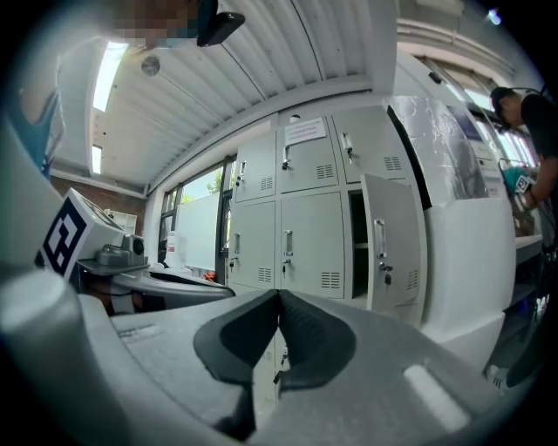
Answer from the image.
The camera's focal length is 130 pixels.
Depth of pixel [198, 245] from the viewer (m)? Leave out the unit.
2.10
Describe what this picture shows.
A fisheye view from behind a gripper shows a bank of grey metal lockers in a bright room, with a person in dark clothing at the right and another person partly visible at the upper left.
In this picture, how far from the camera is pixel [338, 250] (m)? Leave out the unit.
0.47
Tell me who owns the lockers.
I can't tell from the photo who owns the lockers.
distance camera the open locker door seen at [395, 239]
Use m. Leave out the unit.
0.33
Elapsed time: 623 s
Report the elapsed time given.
623 s
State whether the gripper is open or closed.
The gripper looks closed or nearly closed, with its dark fingertips close together.
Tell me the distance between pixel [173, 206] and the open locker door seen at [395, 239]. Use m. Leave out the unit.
4.09
